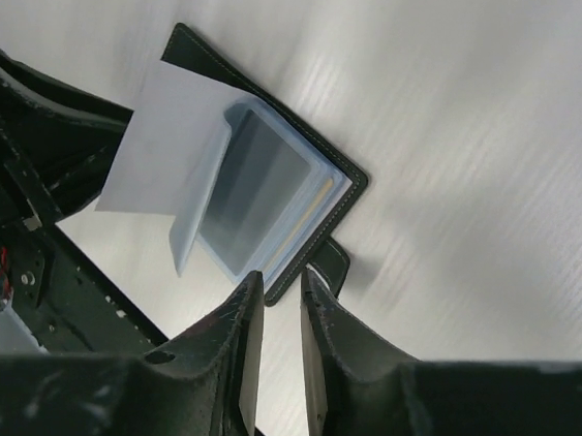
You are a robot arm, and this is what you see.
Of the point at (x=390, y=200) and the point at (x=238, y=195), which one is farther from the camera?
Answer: My answer is the point at (x=238, y=195).
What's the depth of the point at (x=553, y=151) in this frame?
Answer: 6.6 inches.
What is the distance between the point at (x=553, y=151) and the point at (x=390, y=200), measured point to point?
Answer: My estimate is 2.9 inches.
